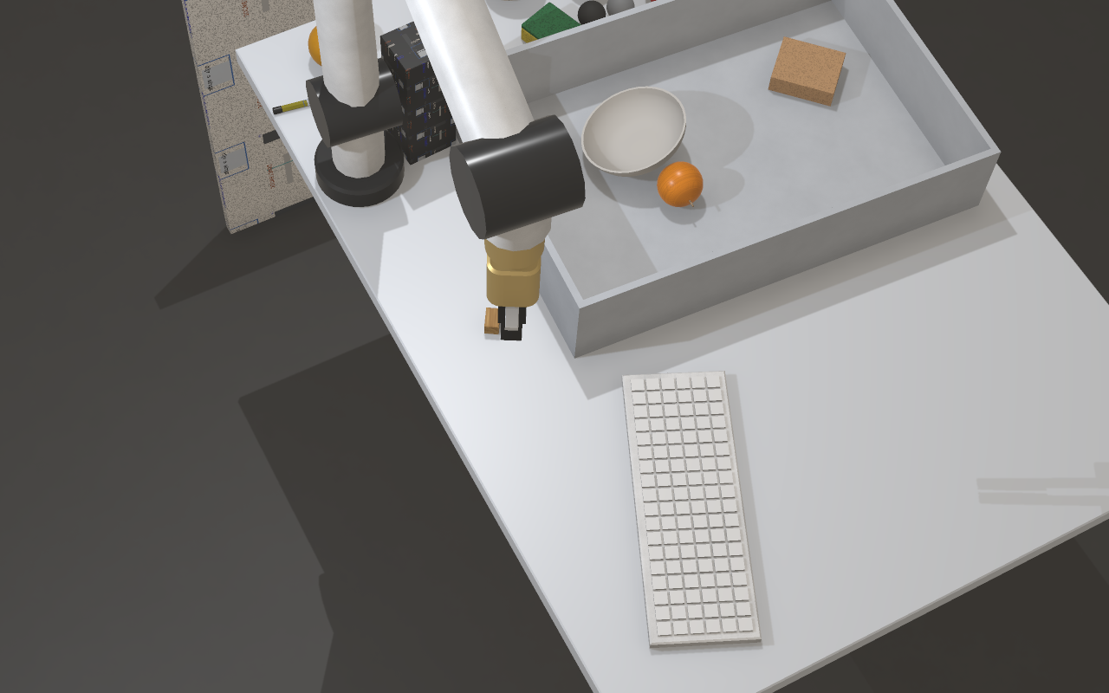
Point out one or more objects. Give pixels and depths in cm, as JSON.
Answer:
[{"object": "bowl", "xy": [634, 131], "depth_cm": 247.9}, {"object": "box", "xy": [417, 96], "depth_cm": 233.5}]

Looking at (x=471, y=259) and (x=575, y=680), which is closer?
(x=471, y=259)

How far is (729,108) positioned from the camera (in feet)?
8.26

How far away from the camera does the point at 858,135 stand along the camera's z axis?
2505mm

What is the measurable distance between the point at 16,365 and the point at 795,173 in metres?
1.39

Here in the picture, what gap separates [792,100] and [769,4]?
0.15 m

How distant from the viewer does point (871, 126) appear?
8.247ft

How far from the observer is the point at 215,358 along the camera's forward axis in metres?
3.09

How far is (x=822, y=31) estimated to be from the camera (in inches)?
102.21

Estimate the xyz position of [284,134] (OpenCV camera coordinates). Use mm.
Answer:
(-364, -286, 2469)

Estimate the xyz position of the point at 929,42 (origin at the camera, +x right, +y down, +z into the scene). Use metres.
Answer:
(0.719, -0.584, 3.510)

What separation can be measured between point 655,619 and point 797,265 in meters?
0.53

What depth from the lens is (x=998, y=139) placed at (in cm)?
339.8

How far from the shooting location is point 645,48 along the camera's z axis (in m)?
2.52

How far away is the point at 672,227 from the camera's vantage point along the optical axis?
95.05 inches

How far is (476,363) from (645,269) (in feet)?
0.85

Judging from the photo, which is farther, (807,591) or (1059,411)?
(1059,411)

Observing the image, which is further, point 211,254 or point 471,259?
point 211,254
